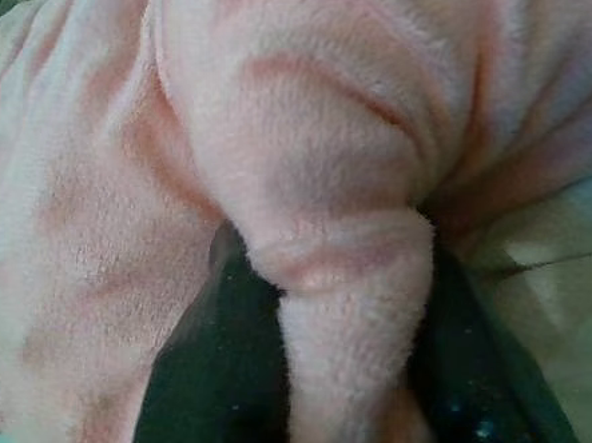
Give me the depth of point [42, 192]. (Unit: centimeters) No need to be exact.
10 centimeters.
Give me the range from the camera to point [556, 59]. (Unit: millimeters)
Approximately 72 millimeters.
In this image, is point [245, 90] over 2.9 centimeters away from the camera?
yes
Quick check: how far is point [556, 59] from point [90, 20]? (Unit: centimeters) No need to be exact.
Best guess: 9 centimeters.
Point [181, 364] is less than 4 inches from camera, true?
yes
